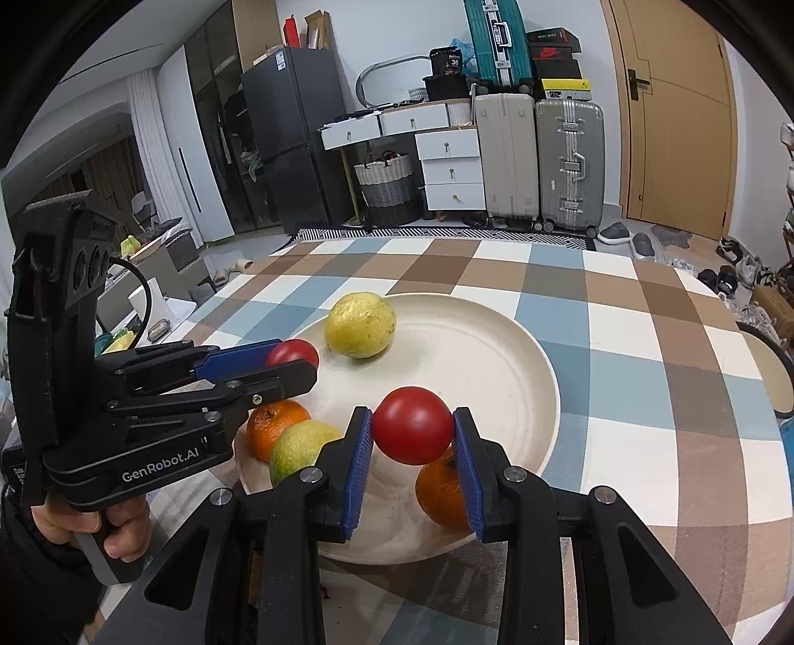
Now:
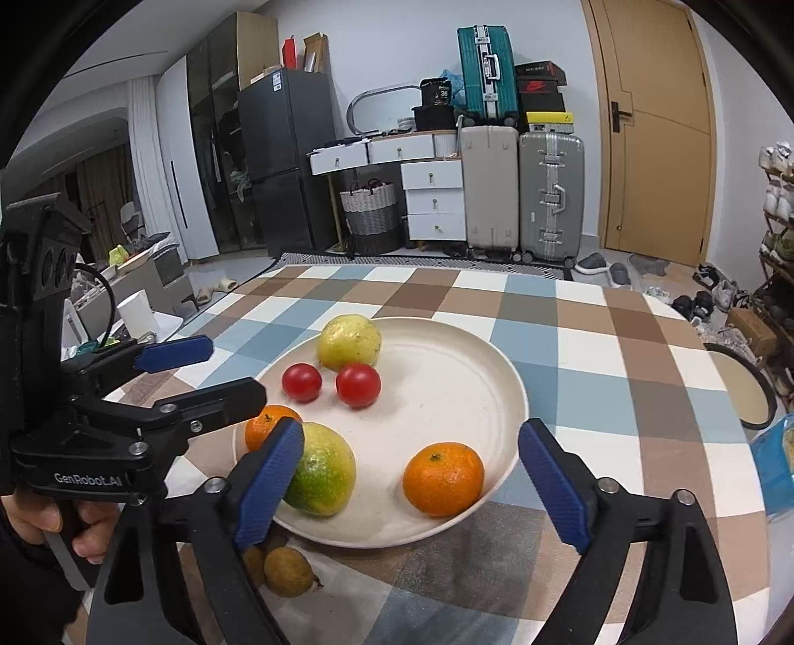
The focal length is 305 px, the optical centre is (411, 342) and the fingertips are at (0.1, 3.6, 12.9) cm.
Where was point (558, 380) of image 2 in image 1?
[590, 363]
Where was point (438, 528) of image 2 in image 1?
[459, 542]
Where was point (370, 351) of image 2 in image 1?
[382, 332]
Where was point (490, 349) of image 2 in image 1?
[515, 327]
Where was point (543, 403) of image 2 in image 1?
[574, 389]
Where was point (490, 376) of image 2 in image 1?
[516, 359]
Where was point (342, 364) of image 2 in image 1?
[351, 348]
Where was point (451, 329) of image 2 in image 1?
[472, 306]
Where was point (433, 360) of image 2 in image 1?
[453, 341]
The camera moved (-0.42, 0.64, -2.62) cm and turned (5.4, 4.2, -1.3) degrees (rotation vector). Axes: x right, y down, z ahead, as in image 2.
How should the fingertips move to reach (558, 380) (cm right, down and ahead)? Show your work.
Same point in image 1: (590, 363)
Lens distortion: noticeable, but triangulation still works here
Without the rotation = (590, 363) rotated by (-5.4, -4.2, 1.3) degrees = (562, 394)
Shift in y = 394 - 380 = 14 px
Pixels from centre = 394 - 342 = 52 px
Depth = (focal length * move down - pixels from centre * move ahead) / shift = (305 * 0.64 - 52 * (-2.62)) / 14 = (195.2 - (-136.24)) / 14 = 331.44 / 14 = 23.7 cm
Right of the camera ≈ 12.6 cm
Down from the camera ≈ 3.2 cm
From the fingertips = (right, down, depth) - fingertips = (12.6, 3.2, 23.7) - (0.1, 3.6, 12.9) = (12.5, -0.4, 10.8) cm
Between the fingers? no
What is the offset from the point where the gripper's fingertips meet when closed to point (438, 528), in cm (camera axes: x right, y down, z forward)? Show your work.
Same point in image 1: (459, 542)
Lens distortion: too large to triangulate
Estimated depth ≈ 12.9 cm
Right of the camera ≈ 1.4 cm
Down from the camera ≈ 9.1 cm
From the fingertips = (right, down, depth) - fingertips = (1.4, 9.1, 12.9) - (0.1, 3.6, 12.9) = (1.3, 5.5, 0.0) cm
Between the fingers? no
